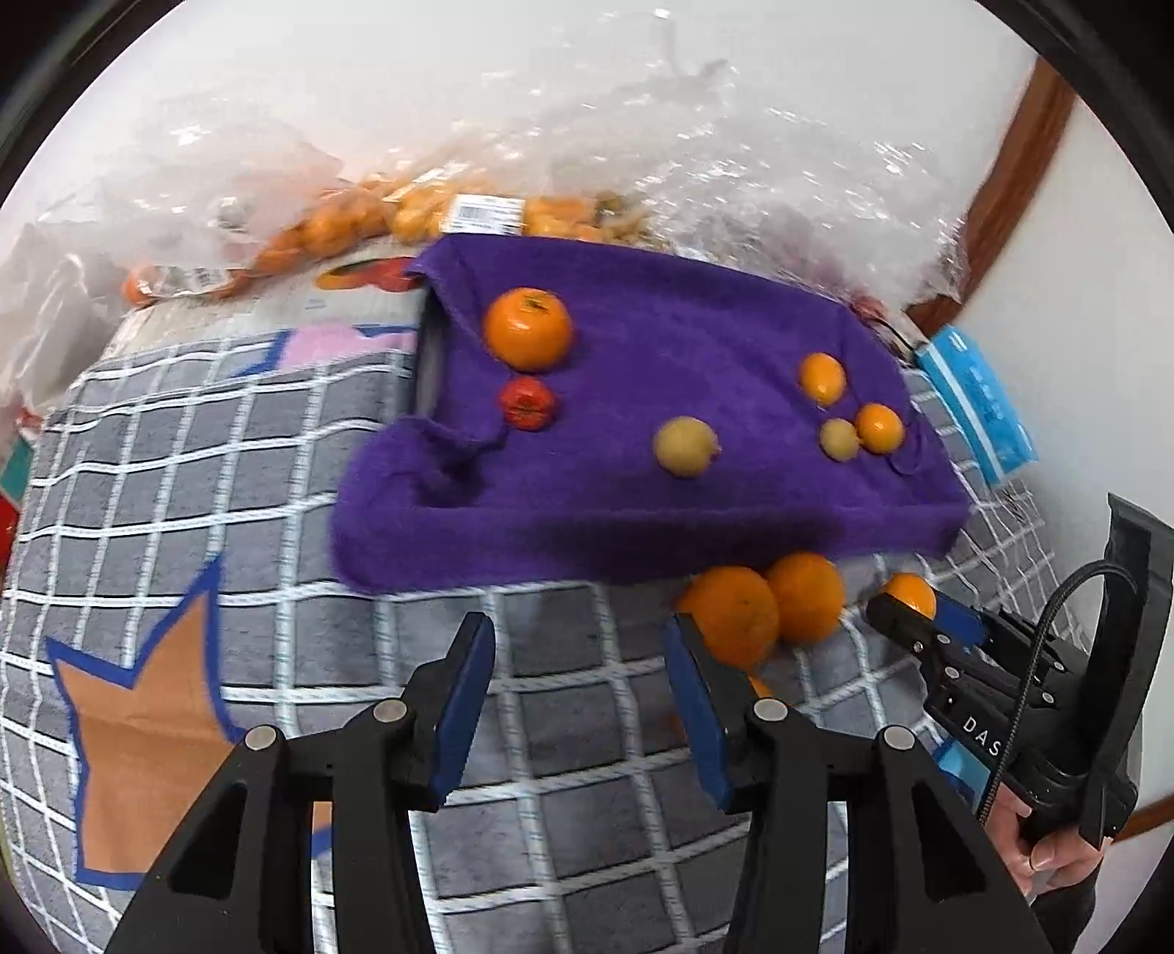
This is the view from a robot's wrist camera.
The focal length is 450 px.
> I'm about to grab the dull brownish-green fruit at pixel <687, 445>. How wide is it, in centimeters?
Roughly 2.8 cm.
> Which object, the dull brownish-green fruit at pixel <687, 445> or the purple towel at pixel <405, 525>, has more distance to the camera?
Probably the dull brownish-green fruit.
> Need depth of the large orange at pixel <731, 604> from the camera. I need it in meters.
That's 0.152 m.
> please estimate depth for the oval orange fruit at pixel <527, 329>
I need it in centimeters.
Roughly 19.9 cm.
